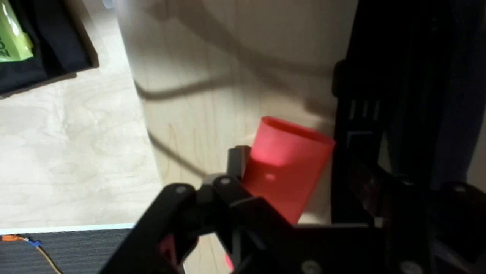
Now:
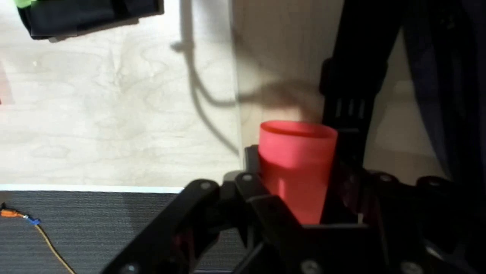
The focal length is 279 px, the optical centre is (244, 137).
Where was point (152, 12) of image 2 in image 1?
[86, 67]
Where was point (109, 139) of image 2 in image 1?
[64, 183]
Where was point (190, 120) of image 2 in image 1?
[138, 160]
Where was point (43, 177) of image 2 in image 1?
[8, 222]
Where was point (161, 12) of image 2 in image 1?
[96, 65]
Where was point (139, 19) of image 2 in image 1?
[77, 73]
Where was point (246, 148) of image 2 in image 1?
moved
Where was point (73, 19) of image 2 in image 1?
[10, 82]
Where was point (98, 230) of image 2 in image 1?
[98, 248]
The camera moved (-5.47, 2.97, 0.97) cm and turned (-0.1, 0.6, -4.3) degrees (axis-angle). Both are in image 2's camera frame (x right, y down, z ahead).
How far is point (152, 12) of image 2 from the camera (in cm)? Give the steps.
In image 1: (86, 67)
Lens distortion: small
Without the rotation = (86, 67) rotated by (0.1, -0.6, 4.3) degrees = (88, 54)
Shift in x = 88 − 152 = -64 px
Pixels from centre = 88 − 244 = -156 px
Depth = (focal length × move right − pixels from centre × move ahead) ÷ shift = (279 × (-5.47) − (-156) × 0.97) ÷ (-64) = (-1526.13 − (-151.32)) ÷ (-64) = -1374.81 ÷ (-64) = 21.5 cm
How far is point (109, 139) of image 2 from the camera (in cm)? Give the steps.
In image 1: (64, 183)
Lens distortion: small
Without the rotation = (64, 183) rotated by (0.1, -0.6, 4.3) degrees = (57, 169)
Shift in x = 57 − 109 = -52 px
Pixels from centre = 57 − 244 = -187 px
Depth = (focal length × move right − pixels from centre × move ahead) ÷ shift = (279 × (-5.47) − (-187) × 0.97) ÷ (-52) = (-1526.13 − (-181.39)) ÷ (-52) = -1344.74 ÷ (-52) = 25.9 cm
